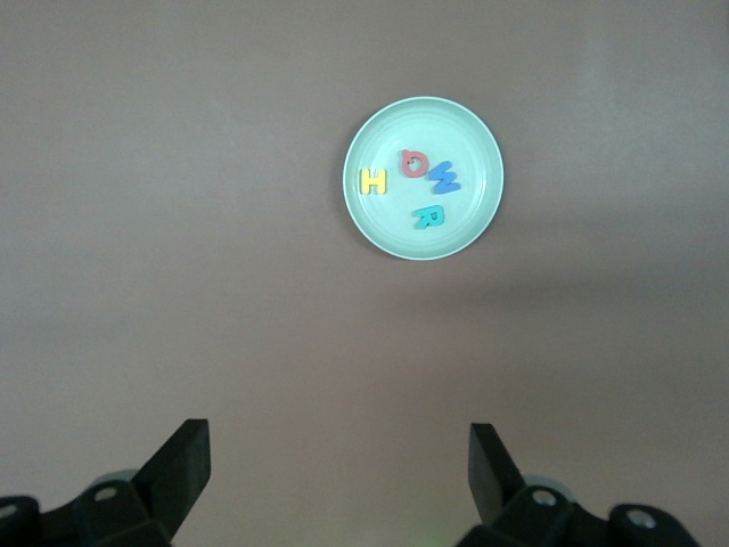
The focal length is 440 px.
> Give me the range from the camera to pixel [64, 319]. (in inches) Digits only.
24.1
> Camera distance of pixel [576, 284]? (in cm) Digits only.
60.0
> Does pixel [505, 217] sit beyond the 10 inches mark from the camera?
Yes.
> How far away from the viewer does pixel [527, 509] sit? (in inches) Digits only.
4.0
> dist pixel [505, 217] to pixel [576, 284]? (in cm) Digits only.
13.8
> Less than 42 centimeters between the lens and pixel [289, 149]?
No.
